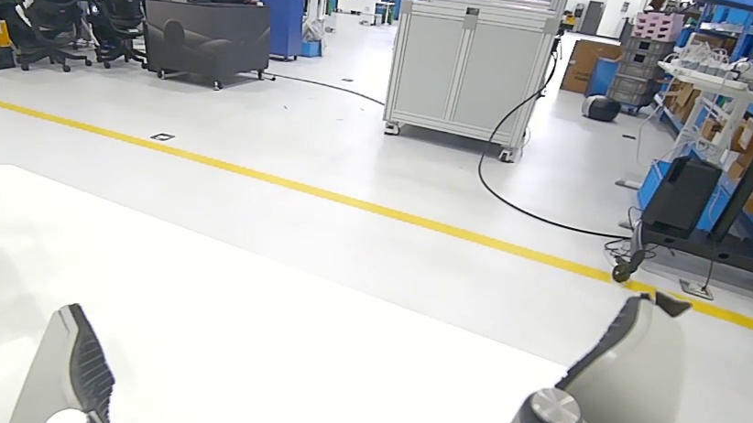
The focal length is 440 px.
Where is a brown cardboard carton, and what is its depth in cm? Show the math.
Location: (582, 61)
Edge pixels: (583, 92), (599, 41)
Apparent span = sqrt((599 - 583)^2 + (92 - 41)^2) = 53 px
Actual span: about 59.1 cm
Depth = focal length * actual span / apparent span = 440 * 59.1 / 53 = 490.6 cm
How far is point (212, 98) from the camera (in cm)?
335.0
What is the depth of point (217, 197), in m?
2.060
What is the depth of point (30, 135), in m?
2.333
